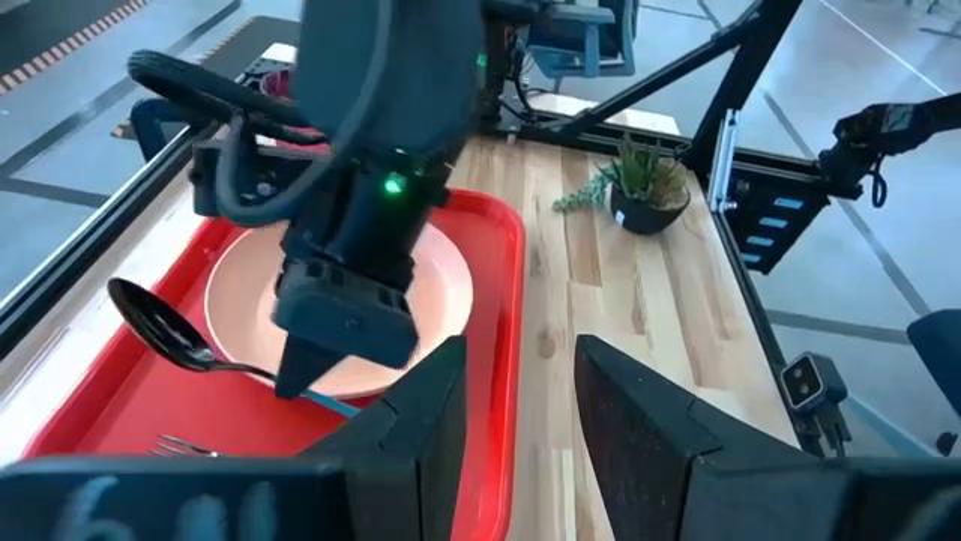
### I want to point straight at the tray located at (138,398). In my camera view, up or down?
down

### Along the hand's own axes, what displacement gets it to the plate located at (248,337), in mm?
left by 228 mm; down by 152 mm; forward by 303 mm

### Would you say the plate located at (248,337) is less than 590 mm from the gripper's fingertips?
yes

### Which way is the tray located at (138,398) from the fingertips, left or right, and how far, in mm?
left by 299 mm

